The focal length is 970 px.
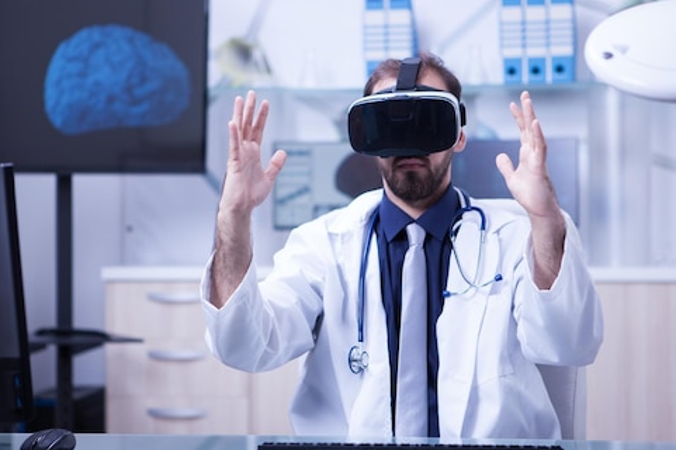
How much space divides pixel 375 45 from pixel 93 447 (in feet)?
7.68

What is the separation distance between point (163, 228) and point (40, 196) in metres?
0.50

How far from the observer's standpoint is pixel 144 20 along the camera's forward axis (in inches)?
130

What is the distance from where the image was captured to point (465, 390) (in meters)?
1.84

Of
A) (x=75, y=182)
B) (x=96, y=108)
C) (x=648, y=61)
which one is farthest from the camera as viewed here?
(x=75, y=182)

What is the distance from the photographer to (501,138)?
3775 mm

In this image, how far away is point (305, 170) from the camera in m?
3.62

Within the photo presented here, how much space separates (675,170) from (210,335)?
2.52 metres

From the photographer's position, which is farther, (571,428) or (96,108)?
(96,108)

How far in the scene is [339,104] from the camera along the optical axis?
12.6 ft

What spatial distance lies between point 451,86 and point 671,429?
1.79 meters

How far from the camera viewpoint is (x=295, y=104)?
3889 millimetres

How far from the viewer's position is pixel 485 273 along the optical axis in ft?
6.43

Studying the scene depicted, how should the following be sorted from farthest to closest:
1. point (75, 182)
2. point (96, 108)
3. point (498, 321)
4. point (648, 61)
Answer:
1. point (75, 182)
2. point (96, 108)
3. point (498, 321)
4. point (648, 61)

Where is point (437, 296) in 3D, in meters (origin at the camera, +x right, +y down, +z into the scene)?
(0.20, 0.14, 1.94)

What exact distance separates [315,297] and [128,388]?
1598 mm

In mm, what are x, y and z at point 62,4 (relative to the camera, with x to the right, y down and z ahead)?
(-916, -732, 3217)

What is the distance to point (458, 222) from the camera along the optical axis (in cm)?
203

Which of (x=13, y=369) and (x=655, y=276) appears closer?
(x=13, y=369)

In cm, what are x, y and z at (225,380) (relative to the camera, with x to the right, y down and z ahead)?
(-39, 54, 340)

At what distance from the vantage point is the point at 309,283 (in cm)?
204

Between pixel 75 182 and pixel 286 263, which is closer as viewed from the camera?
pixel 286 263

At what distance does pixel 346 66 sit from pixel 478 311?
2174 millimetres
